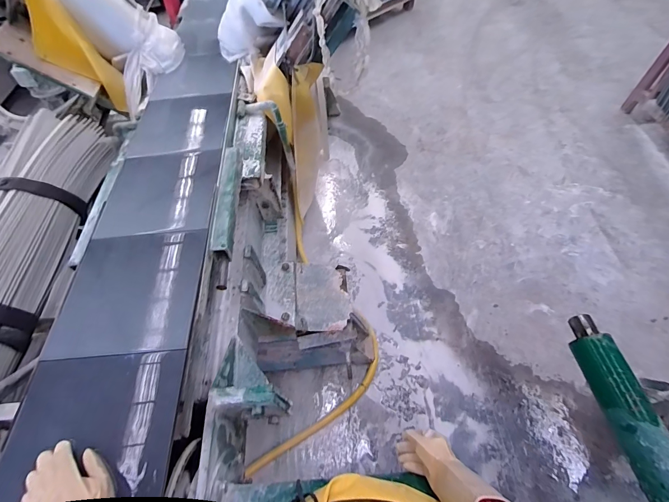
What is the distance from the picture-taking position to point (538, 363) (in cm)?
140.8

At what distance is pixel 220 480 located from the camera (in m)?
0.594

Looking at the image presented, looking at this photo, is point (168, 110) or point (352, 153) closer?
point (168, 110)

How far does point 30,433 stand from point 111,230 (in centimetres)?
48.7

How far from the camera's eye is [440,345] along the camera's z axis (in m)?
1.427

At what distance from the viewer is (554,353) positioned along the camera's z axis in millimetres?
1442

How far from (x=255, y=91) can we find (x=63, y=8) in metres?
0.654

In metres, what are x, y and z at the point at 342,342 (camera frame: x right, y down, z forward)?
(0.028, 0.316, 1.137)

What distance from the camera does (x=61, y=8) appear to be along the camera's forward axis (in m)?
1.088

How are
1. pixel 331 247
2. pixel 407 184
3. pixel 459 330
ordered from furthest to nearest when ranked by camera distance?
pixel 407 184
pixel 331 247
pixel 459 330

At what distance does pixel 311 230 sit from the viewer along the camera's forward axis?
178.4 centimetres

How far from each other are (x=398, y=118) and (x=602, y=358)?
1.930 meters

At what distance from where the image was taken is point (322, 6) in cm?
103.1

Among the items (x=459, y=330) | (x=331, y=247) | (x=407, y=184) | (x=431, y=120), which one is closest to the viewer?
(x=459, y=330)

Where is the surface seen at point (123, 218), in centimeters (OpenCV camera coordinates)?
(-59.1, -9.2, 92.3)

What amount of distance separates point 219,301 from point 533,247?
61.77 inches

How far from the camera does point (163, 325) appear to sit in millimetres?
688

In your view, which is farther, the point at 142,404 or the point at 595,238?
the point at 595,238

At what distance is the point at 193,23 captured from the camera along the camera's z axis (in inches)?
59.84

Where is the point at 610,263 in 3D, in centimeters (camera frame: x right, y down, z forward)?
(143.6, 6.6, 171.5)

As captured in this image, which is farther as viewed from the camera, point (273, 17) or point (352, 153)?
point (352, 153)

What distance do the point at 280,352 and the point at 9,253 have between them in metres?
0.808

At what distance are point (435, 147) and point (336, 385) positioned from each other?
158.5cm
